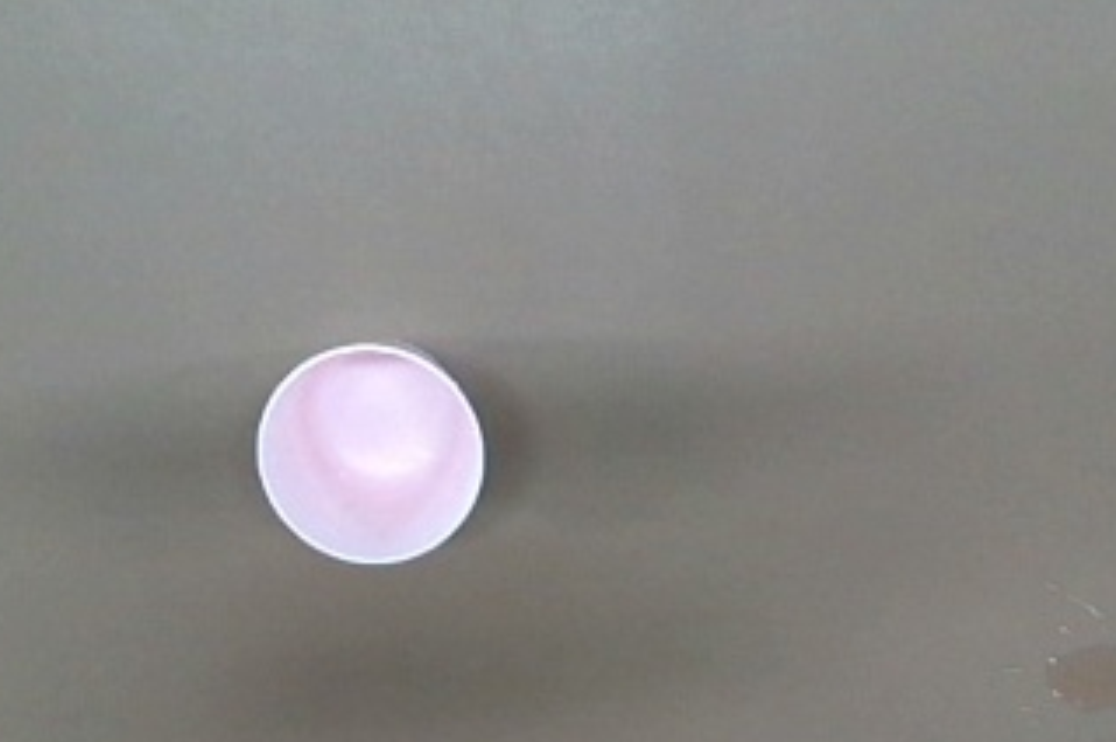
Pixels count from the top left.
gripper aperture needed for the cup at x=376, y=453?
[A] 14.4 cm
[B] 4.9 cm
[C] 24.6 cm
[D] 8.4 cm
D

